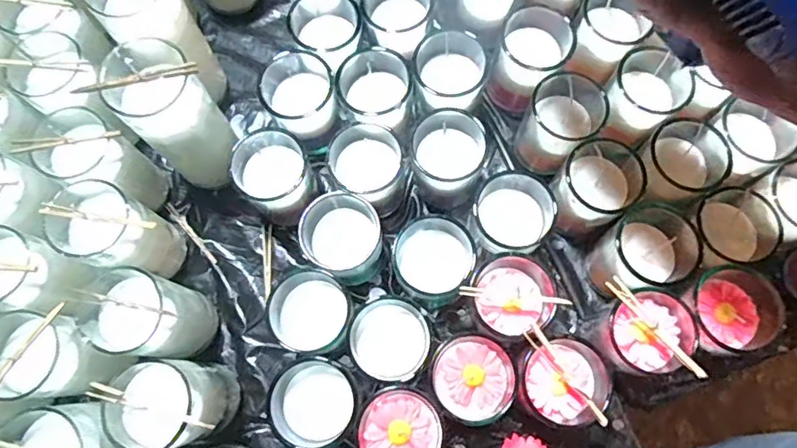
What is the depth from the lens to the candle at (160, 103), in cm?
50.3
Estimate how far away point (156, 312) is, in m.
0.446
